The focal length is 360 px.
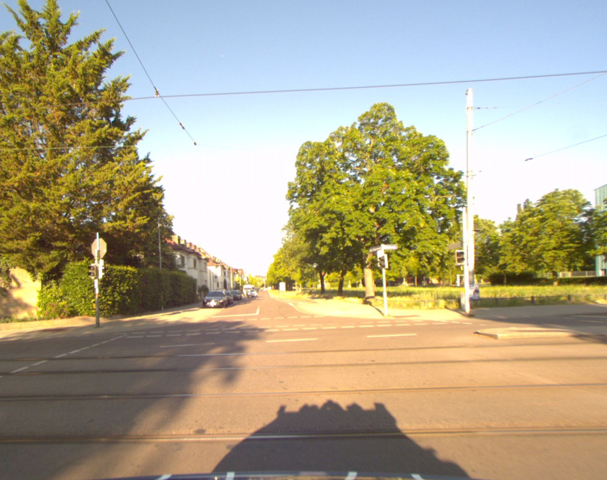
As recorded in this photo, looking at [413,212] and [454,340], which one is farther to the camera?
[413,212]

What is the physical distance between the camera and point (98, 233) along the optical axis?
16.4 metres

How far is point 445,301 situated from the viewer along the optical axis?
23153 mm

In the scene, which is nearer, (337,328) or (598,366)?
(598,366)

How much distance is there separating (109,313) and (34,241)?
16.8 feet

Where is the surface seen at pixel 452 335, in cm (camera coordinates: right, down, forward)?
(439, 300, 1189)

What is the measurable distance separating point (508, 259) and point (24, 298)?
50873 mm

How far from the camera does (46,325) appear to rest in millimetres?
13999

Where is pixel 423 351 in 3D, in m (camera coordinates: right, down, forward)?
(2.70, 2.67, 8.92)

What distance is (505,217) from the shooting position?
182ft

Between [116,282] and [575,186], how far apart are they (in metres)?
47.7

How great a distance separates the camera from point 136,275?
1969 cm

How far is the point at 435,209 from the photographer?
25.8 m

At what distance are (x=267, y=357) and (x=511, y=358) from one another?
5055 millimetres

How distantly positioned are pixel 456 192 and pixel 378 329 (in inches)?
559

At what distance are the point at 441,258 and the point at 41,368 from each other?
24005mm

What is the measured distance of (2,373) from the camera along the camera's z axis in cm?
616

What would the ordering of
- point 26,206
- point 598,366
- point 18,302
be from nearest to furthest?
point 598,366, point 26,206, point 18,302

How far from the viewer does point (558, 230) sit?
46.9 metres

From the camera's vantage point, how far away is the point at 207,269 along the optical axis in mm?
61969

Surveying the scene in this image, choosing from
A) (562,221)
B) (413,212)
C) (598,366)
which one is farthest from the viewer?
(562,221)

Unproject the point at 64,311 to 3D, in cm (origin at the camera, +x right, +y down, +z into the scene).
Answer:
(-1144, 330, 1503)
